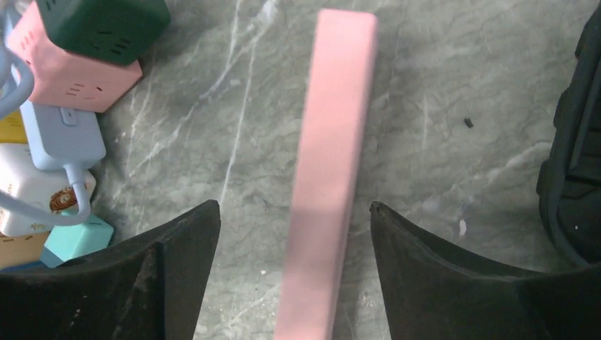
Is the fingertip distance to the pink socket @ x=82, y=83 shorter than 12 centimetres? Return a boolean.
false
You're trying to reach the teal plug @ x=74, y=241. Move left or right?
left
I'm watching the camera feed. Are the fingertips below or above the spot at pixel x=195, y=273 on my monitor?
above
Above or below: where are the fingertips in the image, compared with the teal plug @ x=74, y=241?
above
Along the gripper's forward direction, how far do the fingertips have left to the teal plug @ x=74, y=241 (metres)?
approximately 0.029 metres
